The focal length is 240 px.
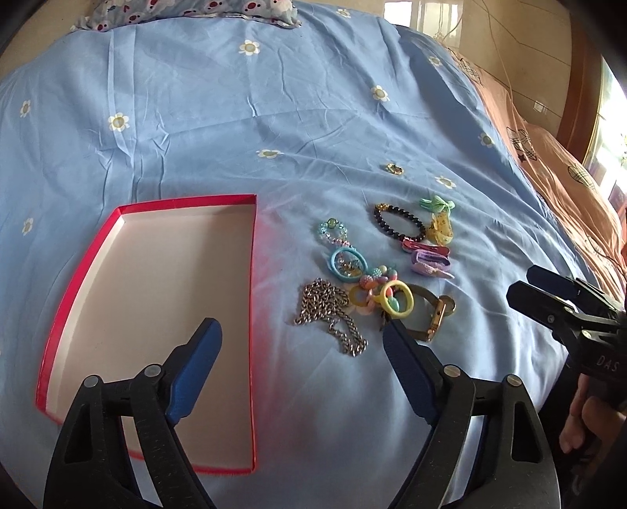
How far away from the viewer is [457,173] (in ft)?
1.533

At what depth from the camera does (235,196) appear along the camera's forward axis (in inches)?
11.52

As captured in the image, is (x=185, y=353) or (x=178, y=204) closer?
(x=185, y=353)

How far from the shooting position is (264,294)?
0.221 m

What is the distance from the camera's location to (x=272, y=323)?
19.9 centimetres

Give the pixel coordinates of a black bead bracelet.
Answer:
(398, 223)

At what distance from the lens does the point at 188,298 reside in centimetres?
21.1

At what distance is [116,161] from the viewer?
1.135 feet

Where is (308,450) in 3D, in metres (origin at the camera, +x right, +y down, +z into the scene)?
(0.004, 0.129, 0.124)

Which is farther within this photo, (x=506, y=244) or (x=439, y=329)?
(x=506, y=244)

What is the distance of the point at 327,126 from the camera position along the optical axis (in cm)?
45.2

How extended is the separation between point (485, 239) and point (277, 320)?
0.313 metres

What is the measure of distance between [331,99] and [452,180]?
1.032 feet

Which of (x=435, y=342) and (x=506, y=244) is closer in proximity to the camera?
(x=435, y=342)

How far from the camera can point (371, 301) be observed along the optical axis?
21.0 cm

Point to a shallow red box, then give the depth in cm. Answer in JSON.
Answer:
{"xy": [157, 298], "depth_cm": 20.7}

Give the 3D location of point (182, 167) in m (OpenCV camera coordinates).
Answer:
(-0.213, -0.160, 0.372)

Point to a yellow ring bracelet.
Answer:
[398,302]

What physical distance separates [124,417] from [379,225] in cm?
34.0

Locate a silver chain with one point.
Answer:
(329, 313)

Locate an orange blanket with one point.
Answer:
[568,172]

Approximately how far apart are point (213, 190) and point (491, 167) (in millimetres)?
650
